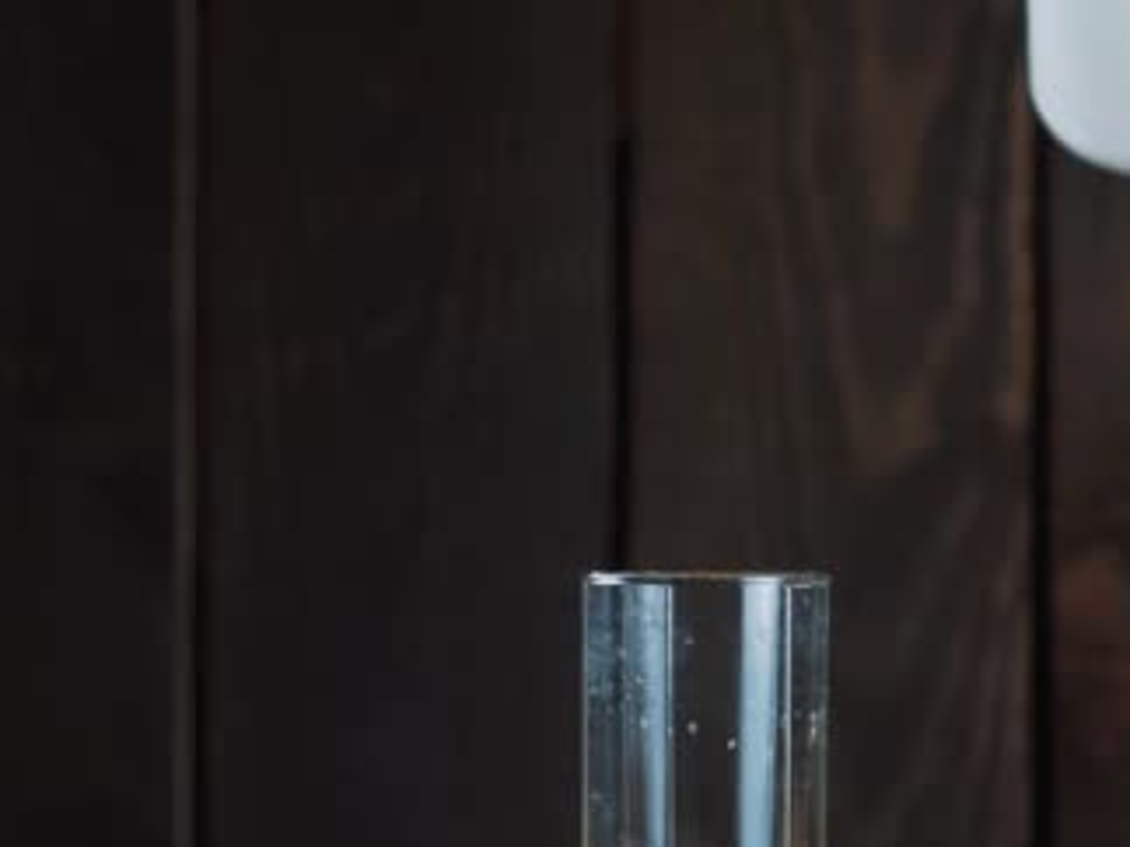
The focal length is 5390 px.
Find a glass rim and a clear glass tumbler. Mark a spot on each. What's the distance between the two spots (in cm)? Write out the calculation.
Glass rim: at (711, 579), depth ~ 144.2 cm
Clear glass tumbler: at (701, 841), depth ~ 144.6 cm
Gap across the image ~ 7.0 cm
Depth gap = 144.6 - 144.2 = 0.4 cm
Straight-line distance = sqrt(gap across the image**2 + depth gap**2) = sqrt(7.0**2 + 0.4**2) = 7.0 cm
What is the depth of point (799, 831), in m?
1.46
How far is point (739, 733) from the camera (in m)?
1.45
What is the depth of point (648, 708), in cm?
145.2
